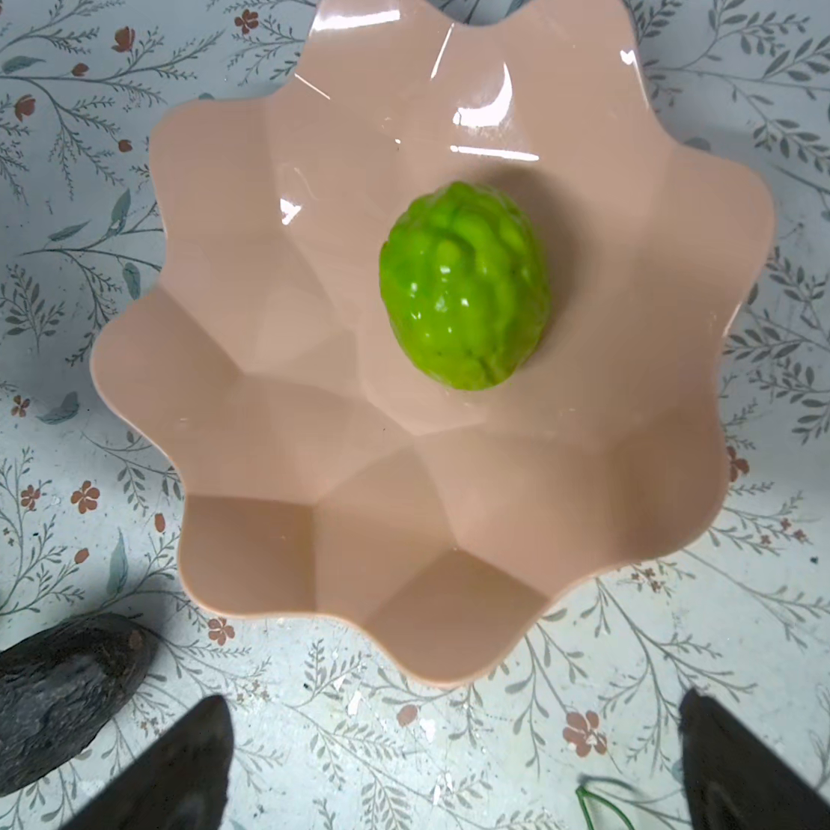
**Would the test x > width / 2 evaluate to true for the black avocado at pixel (54, 687)?
1) no
2) yes**
1

**If the arm on the image's left takes whichever of the two is further left, which does it take, the bumpy lime-green ball at pixel (463, 257) or the black avocado at pixel (54, 687)?
1) the bumpy lime-green ball
2) the black avocado**
2

**If the screen darkens row by row starting at the top, which of the black avocado at pixel (54, 687) or the bumpy lime-green ball at pixel (463, 257) goes dark first?
1) the black avocado
2) the bumpy lime-green ball**
2

